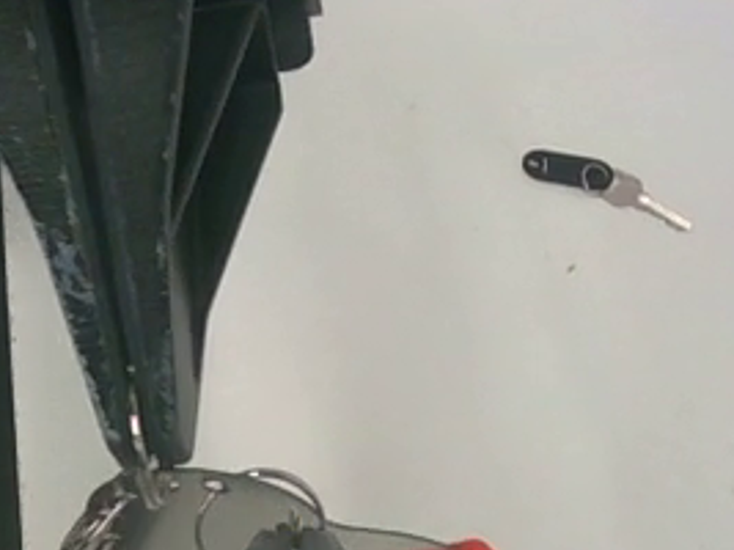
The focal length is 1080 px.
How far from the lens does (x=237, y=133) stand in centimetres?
20.5

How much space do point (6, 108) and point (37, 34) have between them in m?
0.011

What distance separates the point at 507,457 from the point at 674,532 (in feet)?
0.254

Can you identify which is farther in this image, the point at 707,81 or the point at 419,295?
the point at 707,81

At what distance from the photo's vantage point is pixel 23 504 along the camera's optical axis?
0.417 m

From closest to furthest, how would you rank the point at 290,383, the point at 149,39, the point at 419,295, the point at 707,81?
the point at 149,39 → the point at 290,383 → the point at 419,295 → the point at 707,81

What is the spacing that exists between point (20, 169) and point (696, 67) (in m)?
0.572

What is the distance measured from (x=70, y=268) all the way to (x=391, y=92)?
0.466m

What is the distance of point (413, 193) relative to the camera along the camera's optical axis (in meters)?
0.563

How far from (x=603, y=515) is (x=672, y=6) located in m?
0.369

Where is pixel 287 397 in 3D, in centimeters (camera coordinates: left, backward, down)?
(3.5, -46.9, 5.4)

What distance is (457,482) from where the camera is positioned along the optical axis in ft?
1.491

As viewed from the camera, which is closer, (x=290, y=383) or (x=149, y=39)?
(x=149, y=39)

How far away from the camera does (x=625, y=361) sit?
1.678ft

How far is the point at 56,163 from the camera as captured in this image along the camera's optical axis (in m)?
0.153

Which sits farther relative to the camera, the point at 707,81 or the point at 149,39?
the point at 707,81

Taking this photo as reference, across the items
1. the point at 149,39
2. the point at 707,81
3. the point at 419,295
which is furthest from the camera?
the point at 707,81

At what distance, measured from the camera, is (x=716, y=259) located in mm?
563

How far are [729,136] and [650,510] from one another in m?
0.255

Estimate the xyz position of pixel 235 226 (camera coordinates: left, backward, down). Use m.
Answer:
(0.025, -0.203, -0.009)

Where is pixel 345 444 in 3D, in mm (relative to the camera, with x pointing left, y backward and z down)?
(10, -459, 73)

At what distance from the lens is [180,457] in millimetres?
174

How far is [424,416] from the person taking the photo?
0.474 m
